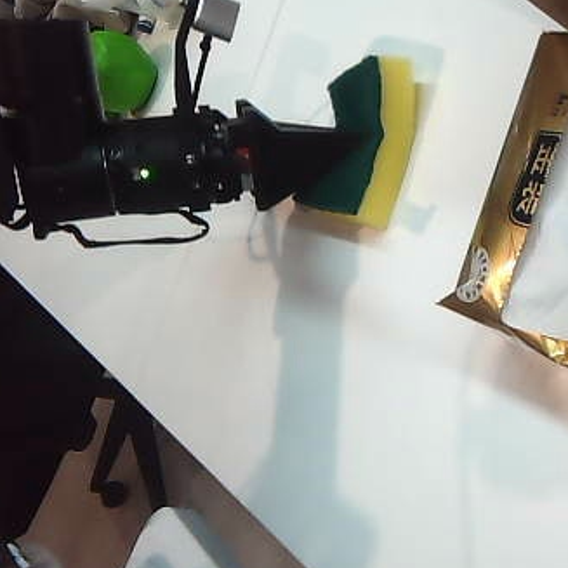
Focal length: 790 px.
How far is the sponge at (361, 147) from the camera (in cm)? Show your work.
Actual size ≈ 11.0 cm
Edge pixels: (340, 217), (389, 57)
Apparent size = √((389 - 340)² + (217 - 57)²) = 167 px
Distance = focal length × actual size / apparent size = 790 × 11.0 / 167 = 52.0 cm
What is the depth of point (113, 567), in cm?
216.6
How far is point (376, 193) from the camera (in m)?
0.487
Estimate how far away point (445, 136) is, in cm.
46.5
